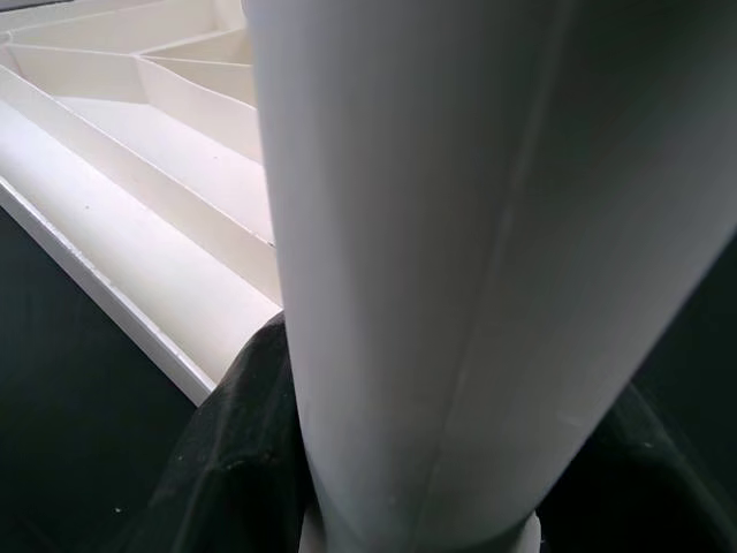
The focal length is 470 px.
Prompt: How far is point x=83, y=338 located from point x=187, y=244 in cm? Roughly is fine. Use a full sentence.
Response: The distance separating point x=83, y=338 and point x=187, y=244 is roughly 5 cm.

Prompt: How far is point x=392, y=532 located from point x=287, y=383 in cm? Roughly is fine. Use a full sentence.
Response: The distance separating point x=392, y=532 and point x=287, y=383 is roughly 2 cm.

Prompt: How far is point x=639, y=403 located from point x=538, y=523 in cm? Roughly is fine. Use a full sentence.
Response: The distance separating point x=639, y=403 and point x=538, y=523 is roughly 2 cm.

Prompt: Which is closer to where the photo was taken from, point x=83, y=338 or point x=392, y=532? Use a full sentence.
Response: The nearer to the camera, of point x=83, y=338 and point x=392, y=532, is point x=392, y=532.

Prompt: In this photo, does point x=538, y=523 lie less than 15 cm from the point the shot was taken from? (yes/no)
Response: Yes.

Prompt: I'm trying to tell which is farther from the camera, point x=639, y=403 or point x=109, y=247. Use a full sentence.
Response: Between point x=639, y=403 and point x=109, y=247, the object deeper in the scene is point x=109, y=247.

Prompt: I need to know which is nearer the camera, point x=187, y=244 or point x=287, y=383. Use a full sentence.
Response: Of point x=187, y=244 and point x=287, y=383, the lower depth value goes to point x=287, y=383.

